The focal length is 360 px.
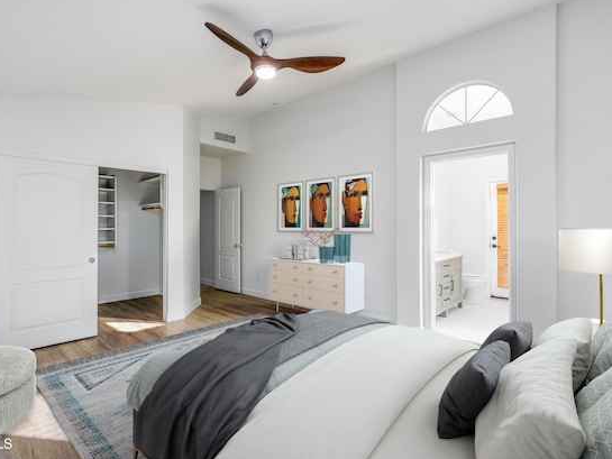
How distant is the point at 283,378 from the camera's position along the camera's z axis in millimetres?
1561

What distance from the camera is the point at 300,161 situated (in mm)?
5346

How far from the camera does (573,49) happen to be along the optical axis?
3.14 meters

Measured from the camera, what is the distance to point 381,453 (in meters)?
1.14

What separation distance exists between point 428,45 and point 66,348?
15.7 feet

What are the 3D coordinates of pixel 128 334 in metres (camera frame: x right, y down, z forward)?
(-1.99, 1.18, 3.95)

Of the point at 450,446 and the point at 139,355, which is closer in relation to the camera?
the point at 450,446

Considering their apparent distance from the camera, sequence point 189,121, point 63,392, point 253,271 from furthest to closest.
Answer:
point 253,271, point 189,121, point 63,392

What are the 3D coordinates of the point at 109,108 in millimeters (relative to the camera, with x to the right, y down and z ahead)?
(-2255, -1390, 4008)

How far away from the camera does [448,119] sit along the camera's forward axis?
151 inches

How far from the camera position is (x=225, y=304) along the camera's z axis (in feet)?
18.0

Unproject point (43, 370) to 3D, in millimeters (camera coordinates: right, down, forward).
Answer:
(-2212, 1190, 2942)

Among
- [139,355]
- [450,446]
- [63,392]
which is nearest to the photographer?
[450,446]

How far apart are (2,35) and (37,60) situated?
41cm

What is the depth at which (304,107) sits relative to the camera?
5.29 meters

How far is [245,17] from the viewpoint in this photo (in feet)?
8.98

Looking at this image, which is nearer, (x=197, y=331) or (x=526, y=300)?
(x=526, y=300)

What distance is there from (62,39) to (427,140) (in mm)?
3417

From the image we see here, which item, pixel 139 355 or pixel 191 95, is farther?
pixel 191 95

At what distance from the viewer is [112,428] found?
2.15 meters

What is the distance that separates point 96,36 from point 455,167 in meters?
3.68

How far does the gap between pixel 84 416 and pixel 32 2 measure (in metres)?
2.62

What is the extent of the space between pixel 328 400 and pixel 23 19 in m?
2.95
